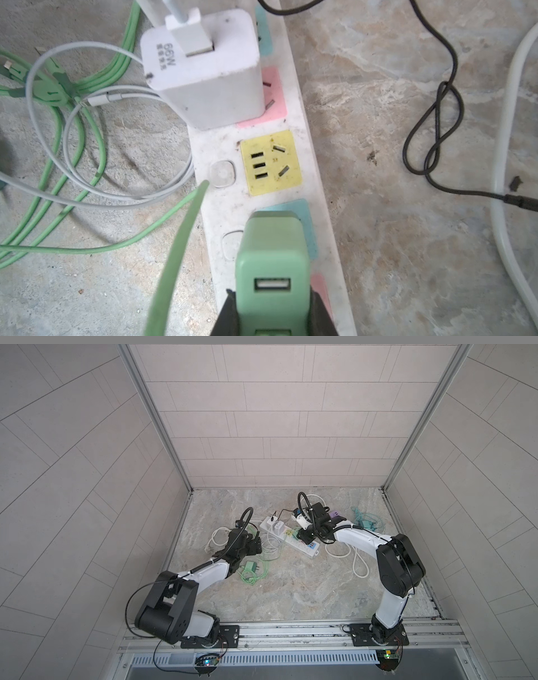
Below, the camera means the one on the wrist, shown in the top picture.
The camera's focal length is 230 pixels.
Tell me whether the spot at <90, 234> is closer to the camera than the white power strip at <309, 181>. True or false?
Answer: false
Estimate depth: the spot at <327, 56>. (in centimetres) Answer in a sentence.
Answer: Relative to the camera, the spot at <327, 56> sits at a depth of 18.7 cm.
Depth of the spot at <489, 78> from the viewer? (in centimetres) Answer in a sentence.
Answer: The spot at <489, 78> appears at a camera distance of 17.4 cm.
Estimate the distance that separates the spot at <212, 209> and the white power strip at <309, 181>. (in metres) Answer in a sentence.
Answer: distance from the spot at <212, 209> to the white power strip at <309, 181> is roughly 0.063 m
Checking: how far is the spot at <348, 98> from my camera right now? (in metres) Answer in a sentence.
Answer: The spot at <348, 98> is at a depth of 0.180 m.
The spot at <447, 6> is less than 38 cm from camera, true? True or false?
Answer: true
